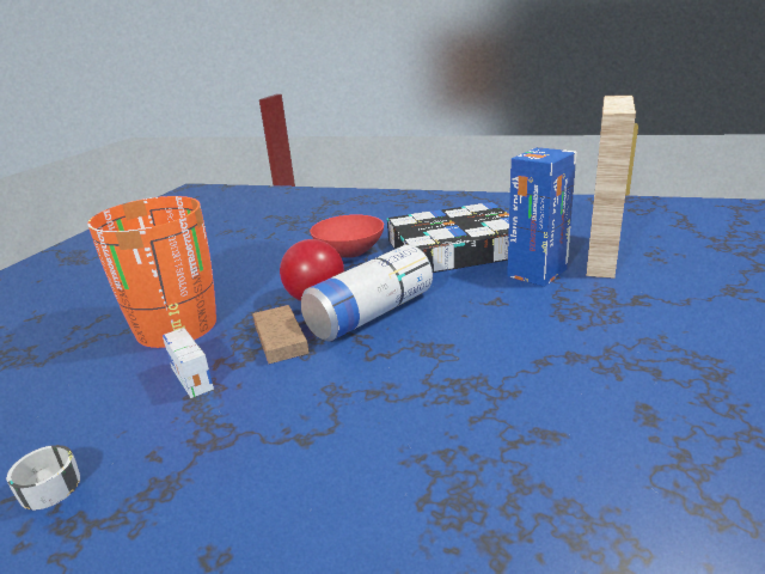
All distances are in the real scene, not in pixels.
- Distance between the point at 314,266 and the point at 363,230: 19 centimeters
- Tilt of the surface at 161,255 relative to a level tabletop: 88°
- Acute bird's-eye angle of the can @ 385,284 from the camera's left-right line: 44°
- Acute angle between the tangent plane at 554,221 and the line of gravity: 0°
